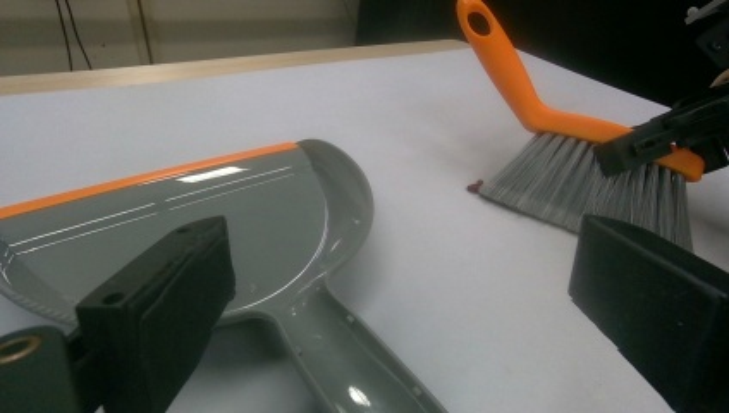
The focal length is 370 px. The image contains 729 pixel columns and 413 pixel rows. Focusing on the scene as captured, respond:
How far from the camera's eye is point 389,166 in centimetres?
29.3

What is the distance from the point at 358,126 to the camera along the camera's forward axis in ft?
1.104

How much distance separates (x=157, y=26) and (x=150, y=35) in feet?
0.123

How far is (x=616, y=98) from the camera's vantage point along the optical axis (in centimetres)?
52.7

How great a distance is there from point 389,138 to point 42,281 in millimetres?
250

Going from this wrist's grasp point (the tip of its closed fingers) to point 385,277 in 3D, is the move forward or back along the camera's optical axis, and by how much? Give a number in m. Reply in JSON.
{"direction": "forward", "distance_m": 0.090}

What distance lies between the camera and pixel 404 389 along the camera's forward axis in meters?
0.119

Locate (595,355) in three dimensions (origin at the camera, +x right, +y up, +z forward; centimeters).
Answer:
(11.5, -7.4, 18.4)

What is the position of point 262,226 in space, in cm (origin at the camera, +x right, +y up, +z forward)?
(-6.0, -1.1, 21.8)

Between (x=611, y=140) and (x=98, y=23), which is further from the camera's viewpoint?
(x=98, y=23)

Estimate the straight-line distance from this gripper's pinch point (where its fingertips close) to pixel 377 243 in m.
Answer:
0.111

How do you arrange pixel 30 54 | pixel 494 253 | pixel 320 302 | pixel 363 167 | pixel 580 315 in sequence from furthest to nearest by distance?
1. pixel 30 54
2. pixel 363 167
3. pixel 494 253
4. pixel 580 315
5. pixel 320 302

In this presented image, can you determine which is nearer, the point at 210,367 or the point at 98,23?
the point at 210,367

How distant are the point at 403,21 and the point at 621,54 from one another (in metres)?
0.868

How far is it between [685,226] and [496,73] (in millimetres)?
163

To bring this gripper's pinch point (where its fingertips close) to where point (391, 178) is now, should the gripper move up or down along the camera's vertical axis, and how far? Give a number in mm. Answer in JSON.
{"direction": "up", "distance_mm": 29}

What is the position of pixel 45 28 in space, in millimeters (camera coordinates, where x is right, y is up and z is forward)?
(-890, 497, 1034)

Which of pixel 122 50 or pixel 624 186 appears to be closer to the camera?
pixel 624 186

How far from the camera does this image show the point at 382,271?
20.6cm

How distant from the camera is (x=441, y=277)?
0.209 meters

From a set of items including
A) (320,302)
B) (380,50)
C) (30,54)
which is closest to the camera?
(320,302)

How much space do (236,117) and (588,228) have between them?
29.2 centimetres

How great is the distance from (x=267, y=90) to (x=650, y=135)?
31.5cm

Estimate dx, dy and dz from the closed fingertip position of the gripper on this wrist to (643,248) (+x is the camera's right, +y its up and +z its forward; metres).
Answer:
(0.044, -0.001, -0.043)

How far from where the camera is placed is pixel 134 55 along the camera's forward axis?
1247 millimetres

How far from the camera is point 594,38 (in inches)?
31.11

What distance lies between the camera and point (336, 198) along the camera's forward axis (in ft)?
0.810
